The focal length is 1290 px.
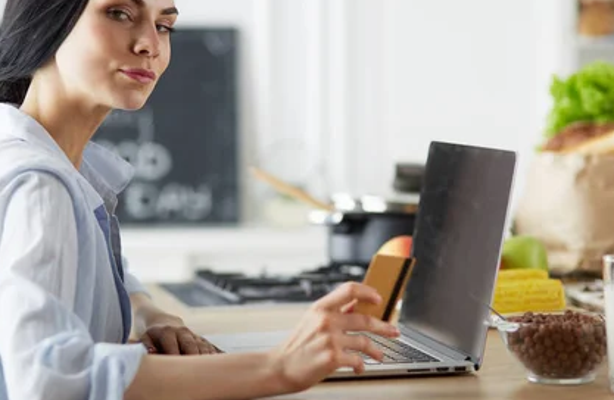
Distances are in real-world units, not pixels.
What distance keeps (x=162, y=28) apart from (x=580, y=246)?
1.08 meters

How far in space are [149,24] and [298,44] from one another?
9.97ft

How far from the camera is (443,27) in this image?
4.43m

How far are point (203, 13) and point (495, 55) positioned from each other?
3.35 ft

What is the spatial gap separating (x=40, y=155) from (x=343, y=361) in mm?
384

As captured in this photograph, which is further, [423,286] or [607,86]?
[607,86]

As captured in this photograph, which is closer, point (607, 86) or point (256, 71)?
point (607, 86)

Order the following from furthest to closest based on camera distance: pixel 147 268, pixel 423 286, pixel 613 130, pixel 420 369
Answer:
pixel 147 268 → pixel 613 130 → pixel 423 286 → pixel 420 369

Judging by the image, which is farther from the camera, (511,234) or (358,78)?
(358,78)

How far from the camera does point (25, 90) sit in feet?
5.42

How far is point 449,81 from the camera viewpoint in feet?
14.6

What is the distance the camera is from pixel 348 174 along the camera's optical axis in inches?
175

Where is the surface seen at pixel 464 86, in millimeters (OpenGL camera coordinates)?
(546, 396, -4465)

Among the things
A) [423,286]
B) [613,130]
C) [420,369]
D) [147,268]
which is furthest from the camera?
[147,268]

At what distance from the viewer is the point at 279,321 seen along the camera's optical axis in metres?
1.95

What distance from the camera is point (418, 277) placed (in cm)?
175

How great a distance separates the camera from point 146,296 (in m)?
1.85

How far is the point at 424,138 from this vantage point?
14.6 ft

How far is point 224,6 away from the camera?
14.7 ft

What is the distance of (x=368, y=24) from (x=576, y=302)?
251 cm

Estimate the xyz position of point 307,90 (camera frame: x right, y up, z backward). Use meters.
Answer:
(0.00, 0.38, -4.49)

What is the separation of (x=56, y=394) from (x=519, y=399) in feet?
1.52

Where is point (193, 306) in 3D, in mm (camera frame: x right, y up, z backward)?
(-188, -177, -2154)
